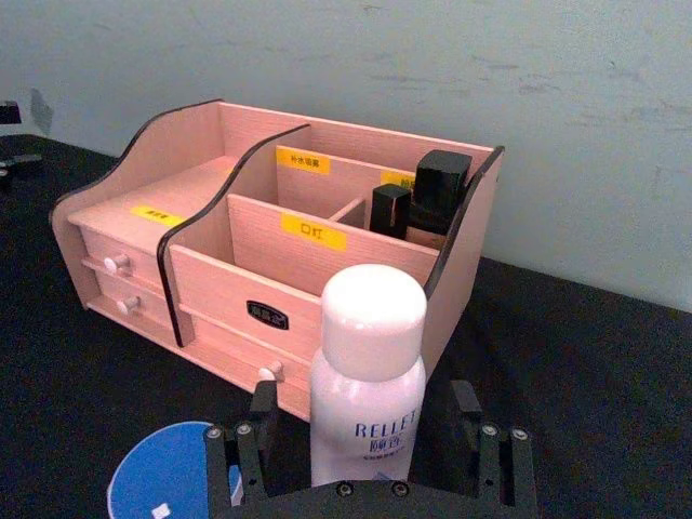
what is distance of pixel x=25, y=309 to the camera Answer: about 0.353 m
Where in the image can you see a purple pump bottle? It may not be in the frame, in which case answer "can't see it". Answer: can't see it
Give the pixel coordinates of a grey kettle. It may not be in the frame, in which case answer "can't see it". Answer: can't see it
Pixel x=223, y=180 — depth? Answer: about 0.387 m
